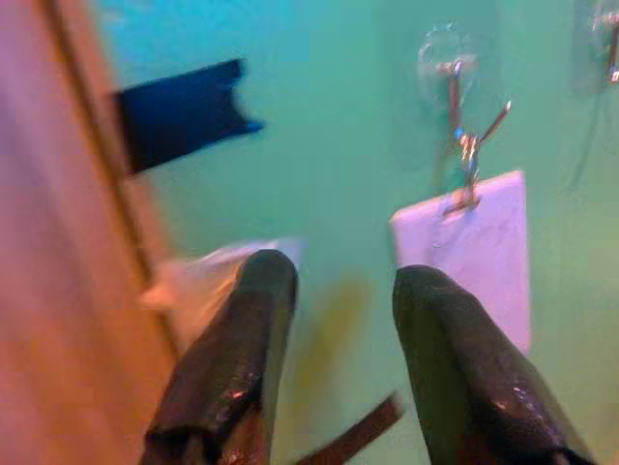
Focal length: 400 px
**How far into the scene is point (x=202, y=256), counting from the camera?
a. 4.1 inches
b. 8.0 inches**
a.

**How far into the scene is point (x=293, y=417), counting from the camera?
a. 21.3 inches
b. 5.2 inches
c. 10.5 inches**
b.

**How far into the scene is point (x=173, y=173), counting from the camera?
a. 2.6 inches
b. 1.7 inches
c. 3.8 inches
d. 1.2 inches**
c.

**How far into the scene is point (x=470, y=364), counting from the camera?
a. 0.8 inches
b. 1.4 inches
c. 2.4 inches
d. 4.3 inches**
c.

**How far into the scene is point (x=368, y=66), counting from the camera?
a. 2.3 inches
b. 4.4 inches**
b.

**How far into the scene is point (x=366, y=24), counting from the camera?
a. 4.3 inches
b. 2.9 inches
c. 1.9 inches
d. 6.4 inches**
a.

